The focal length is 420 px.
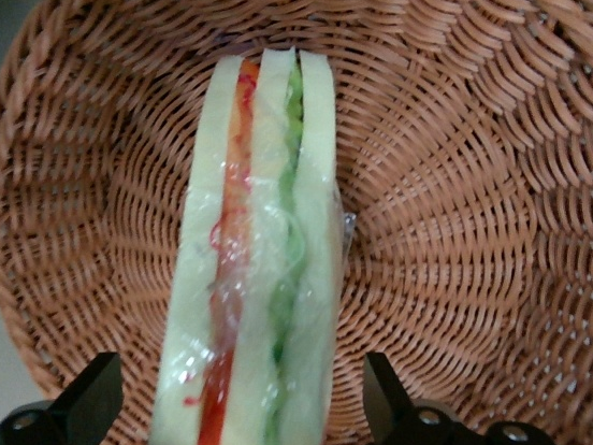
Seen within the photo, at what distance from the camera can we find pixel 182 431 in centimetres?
12.3

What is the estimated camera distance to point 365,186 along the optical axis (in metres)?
0.199

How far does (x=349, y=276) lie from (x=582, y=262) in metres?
0.100

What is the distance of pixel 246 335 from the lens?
128 millimetres

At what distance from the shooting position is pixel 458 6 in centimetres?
15.1

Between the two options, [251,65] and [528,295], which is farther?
[528,295]

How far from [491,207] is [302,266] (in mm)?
103

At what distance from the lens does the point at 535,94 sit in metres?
0.158

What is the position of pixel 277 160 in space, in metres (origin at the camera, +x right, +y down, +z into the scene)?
(-0.006, -0.021, 0.139)

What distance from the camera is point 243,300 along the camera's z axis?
0.129m

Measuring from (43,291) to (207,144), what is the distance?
0.135 m

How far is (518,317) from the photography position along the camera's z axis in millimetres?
198

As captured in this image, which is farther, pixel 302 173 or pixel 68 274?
pixel 68 274

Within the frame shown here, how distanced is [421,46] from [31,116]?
6.62 inches

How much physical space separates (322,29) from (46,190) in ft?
0.494

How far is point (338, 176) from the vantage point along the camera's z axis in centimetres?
20.1

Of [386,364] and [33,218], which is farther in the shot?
[33,218]

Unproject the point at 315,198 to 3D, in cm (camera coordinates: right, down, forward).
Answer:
(0.6, -0.8, 14.1)

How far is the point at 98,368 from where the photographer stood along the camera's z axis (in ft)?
0.408

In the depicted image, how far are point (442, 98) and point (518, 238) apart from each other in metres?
0.071

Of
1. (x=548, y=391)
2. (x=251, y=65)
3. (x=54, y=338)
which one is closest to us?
(x=251, y=65)

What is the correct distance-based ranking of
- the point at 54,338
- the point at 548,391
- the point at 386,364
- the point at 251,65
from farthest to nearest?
1. the point at 54,338
2. the point at 548,391
3. the point at 251,65
4. the point at 386,364

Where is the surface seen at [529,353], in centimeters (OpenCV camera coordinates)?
(10.8, 6.0, 19.5)
